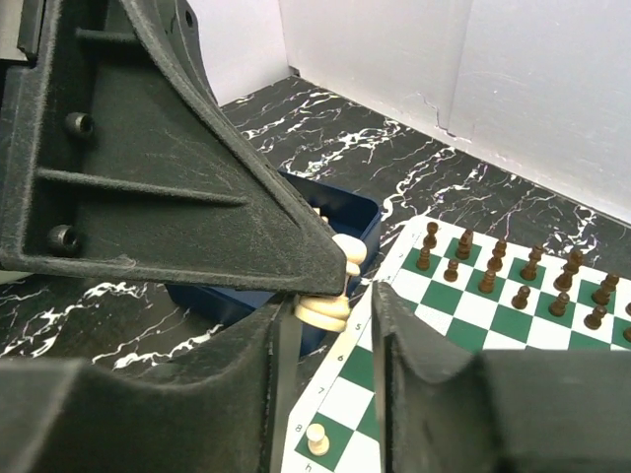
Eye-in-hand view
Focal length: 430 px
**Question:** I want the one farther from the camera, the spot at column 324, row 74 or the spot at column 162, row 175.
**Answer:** the spot at column 324, row 74

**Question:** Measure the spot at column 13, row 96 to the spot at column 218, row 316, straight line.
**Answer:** 348 mm

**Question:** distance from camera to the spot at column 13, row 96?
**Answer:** 108 mm

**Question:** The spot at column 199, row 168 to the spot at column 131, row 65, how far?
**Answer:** 33 mm

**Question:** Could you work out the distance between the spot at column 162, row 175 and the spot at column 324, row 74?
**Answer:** 759 mm

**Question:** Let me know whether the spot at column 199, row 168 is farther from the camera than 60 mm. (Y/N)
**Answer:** Y

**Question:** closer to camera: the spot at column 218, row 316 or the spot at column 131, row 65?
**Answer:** the spot at column 131, row 65

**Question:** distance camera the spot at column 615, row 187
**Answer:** 509 mm

